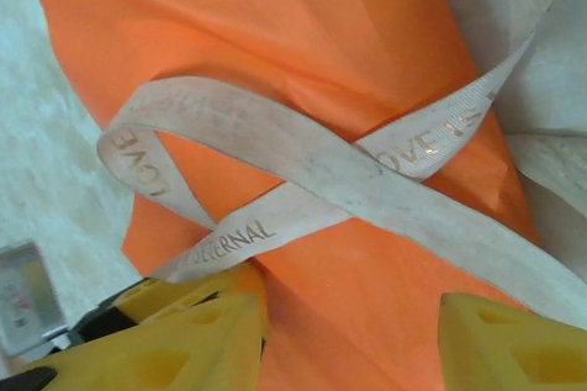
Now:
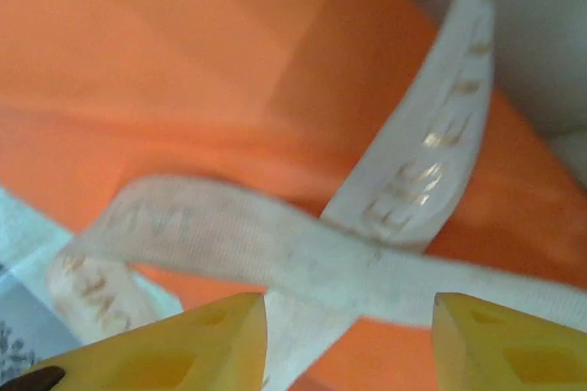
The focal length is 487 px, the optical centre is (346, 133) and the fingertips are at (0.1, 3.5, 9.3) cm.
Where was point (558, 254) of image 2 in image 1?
[492, 200]
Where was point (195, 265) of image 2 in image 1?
[239, 154]
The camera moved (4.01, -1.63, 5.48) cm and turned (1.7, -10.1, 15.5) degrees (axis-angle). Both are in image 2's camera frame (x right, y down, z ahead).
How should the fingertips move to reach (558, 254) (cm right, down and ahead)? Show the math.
Same point in image 1: (492, 200)
Lens distortion: small
Without the rotation = (492, 200) rotated by (-1.7, 10.1, -15.5) degrees = (608, 163)
Disparity in y = 163 - 254 = -91 px
Pixels from centre = 163 - 133 = 30 px
Depth = (focal length × move down - pixels from centre × move ahead) / disparity = (487 × (-1.63) - 30 × 5.48) / (-91) = (-793.81 - 164.4) / (-91) = -958.21 / (-91) = 10.5 cm
Right of the camera = (x - centre x) × depth / focal length = (558 - 346) × 10.5 / 487 = 4.6 cm
Down from the camera = (y - centre y) × depth / focal length = (254 - 133) × 10.5 / 487 = 2.6 cm
Offset = (right, down, depth) - fingertips = (4.6, 2.6, 10.5) - (0.1, 3.5, 9.3) = (4.5, -0.9, 1.2) cm
Would closing now pinch that exact spot? maybe
